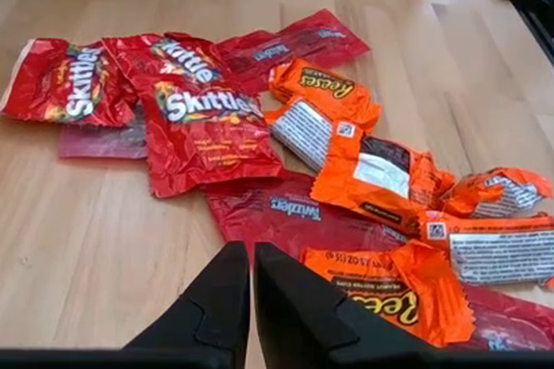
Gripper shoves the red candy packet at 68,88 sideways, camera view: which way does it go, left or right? left
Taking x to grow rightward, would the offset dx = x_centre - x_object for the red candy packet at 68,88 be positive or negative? positive
